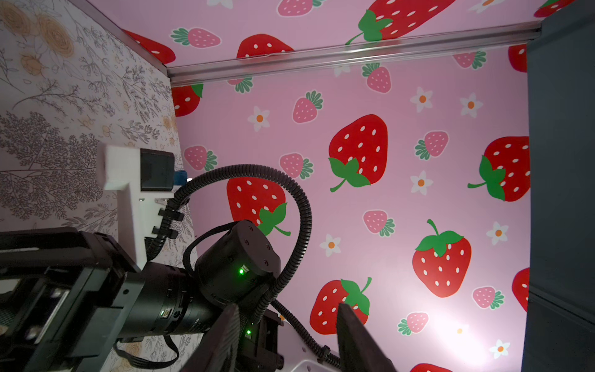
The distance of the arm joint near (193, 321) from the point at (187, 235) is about 35 cm.
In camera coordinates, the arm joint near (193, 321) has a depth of 20 cm.
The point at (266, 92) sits 57 cm from the camera.
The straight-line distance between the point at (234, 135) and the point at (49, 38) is 36 cm.
